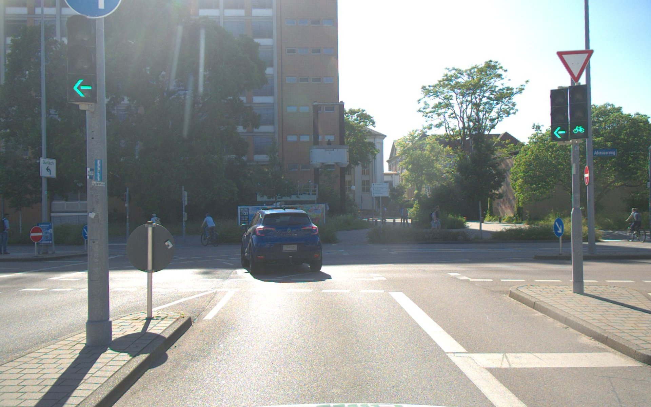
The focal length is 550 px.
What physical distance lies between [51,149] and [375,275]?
4095cm

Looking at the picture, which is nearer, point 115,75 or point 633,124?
point 633,124

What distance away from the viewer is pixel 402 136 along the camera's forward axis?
7038 cm

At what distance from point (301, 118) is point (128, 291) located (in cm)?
6218

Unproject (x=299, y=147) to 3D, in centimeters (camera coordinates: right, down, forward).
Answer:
(-403, -654, 7136)

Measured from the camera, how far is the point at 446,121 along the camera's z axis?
64396 mm

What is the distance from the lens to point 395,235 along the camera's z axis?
31.6 metres

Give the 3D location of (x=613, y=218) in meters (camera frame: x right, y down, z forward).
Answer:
(20.00, 1.26, 38.73)

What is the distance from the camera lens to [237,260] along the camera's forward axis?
18911 mm

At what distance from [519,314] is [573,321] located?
86cm

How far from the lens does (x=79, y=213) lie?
57.5 m

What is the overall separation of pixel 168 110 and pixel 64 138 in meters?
7.70

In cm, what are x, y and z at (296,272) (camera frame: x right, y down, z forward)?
(-86, 171, 1351)

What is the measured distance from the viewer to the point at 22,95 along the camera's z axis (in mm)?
40797

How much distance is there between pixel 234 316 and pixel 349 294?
8.15 ft

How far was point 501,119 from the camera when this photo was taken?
193 feet

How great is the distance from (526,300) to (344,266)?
23.0 feet

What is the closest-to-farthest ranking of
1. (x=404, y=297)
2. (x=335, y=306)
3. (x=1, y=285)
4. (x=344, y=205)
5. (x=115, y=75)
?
(x=335, y=306) → (x=404, y=297) → (x=1, y=285) → (x=115, y=75) → (x=344, y=205)

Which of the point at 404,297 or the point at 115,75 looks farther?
the point at 115,75

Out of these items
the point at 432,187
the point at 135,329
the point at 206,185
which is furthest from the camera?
the point at 432,187

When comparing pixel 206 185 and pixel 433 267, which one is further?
pixel 206 185

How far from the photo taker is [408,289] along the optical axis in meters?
10.2

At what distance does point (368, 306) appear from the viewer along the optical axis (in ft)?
27.4
